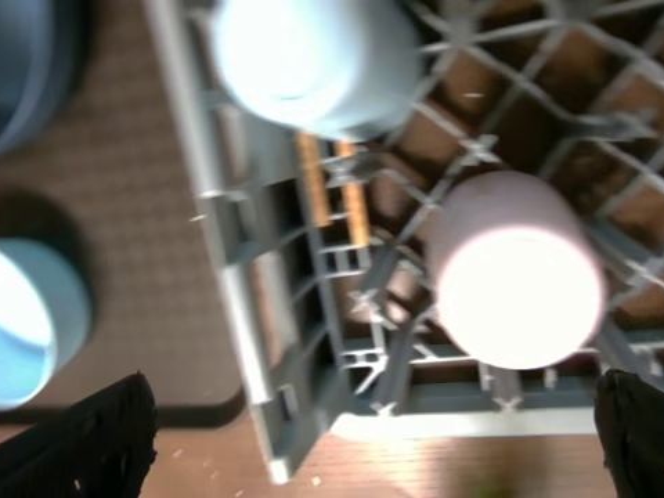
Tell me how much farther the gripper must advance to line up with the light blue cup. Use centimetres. 22.3 cm.
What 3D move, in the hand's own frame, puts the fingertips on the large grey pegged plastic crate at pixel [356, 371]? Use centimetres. Left by 0.7 cm; down by 12.3 cm; forward by 15.9 cm.
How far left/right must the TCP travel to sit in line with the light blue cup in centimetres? Left by 28.0 cm.
